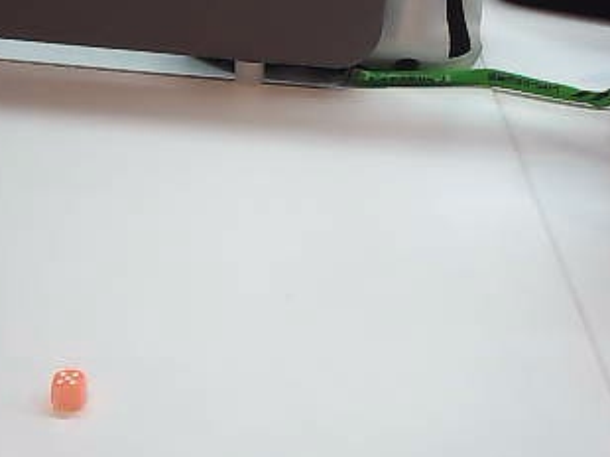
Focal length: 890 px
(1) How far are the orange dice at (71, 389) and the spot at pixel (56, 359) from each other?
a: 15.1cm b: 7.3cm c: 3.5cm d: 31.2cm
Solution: c
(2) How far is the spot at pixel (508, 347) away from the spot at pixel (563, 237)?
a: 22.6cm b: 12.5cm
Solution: b
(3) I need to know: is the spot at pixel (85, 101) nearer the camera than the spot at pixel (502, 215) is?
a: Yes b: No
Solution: b
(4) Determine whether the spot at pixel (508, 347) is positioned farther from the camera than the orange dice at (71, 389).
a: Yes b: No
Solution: a
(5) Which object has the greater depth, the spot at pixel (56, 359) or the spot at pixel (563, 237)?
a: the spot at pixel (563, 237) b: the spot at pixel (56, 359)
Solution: a
